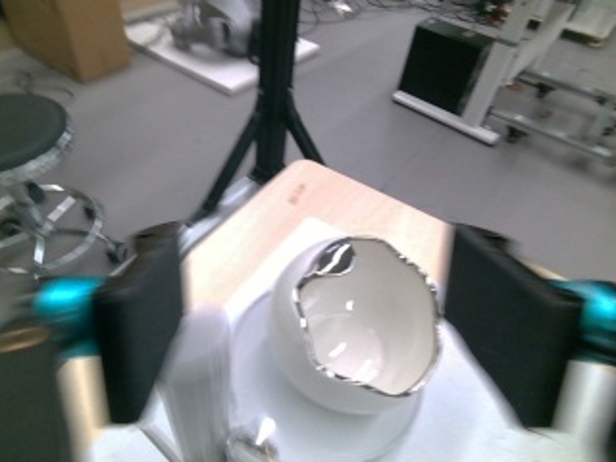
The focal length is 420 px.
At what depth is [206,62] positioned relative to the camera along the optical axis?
6.547ft

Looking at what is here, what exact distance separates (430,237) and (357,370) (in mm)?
237

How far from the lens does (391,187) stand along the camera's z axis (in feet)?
5.184

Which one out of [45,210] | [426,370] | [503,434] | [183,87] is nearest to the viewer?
[426,370]

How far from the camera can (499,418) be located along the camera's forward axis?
36.4cm

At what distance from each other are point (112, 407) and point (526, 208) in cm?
173.4

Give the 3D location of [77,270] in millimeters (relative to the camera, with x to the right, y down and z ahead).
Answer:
(-650, 111, 1127)

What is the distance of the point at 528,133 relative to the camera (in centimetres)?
195.3

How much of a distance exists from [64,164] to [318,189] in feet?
4.109

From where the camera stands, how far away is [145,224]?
129.0cm

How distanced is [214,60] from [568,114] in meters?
1.745

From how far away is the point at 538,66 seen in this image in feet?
7.840

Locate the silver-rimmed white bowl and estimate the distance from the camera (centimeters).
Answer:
(366, 320), 37.2 centimeters

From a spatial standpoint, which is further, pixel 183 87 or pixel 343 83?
pixel 343 83

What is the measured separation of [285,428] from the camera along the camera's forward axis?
1.046 feet

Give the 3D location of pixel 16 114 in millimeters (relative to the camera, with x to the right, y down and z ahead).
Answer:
(-646, -258, 869)

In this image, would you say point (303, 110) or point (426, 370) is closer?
point (426, 370)

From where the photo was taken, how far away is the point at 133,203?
134.7cm
